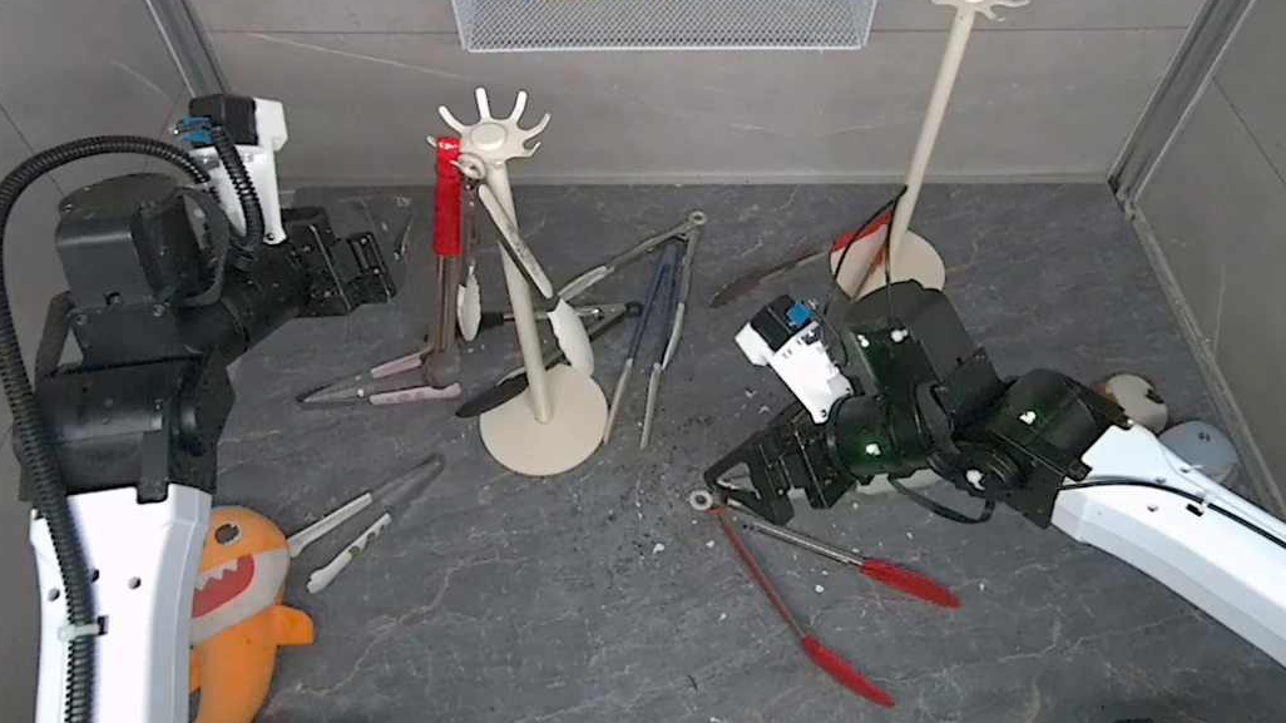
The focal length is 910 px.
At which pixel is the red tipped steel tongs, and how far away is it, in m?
(904, 580), 0.909 m
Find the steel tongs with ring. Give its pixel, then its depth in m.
(695, 219), 1.176 m
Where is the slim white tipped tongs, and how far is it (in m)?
(298, 540), 0.906 m
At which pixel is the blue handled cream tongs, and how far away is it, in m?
(674, 281), 1.119 m
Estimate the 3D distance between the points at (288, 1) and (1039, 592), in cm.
101.7
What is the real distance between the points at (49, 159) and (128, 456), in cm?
16.4
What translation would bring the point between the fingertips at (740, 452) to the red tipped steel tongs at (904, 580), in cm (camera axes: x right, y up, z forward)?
18.0, -16.1, 16.3
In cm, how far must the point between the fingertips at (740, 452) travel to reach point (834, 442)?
11.2
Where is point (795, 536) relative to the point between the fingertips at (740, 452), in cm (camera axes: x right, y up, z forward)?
7.2, -11.7, 16.2
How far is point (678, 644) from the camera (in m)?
0.853
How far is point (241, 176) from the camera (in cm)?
50.4
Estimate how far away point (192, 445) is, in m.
0.445
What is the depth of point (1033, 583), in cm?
89.3
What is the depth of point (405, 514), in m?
0.939
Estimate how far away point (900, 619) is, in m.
0.868
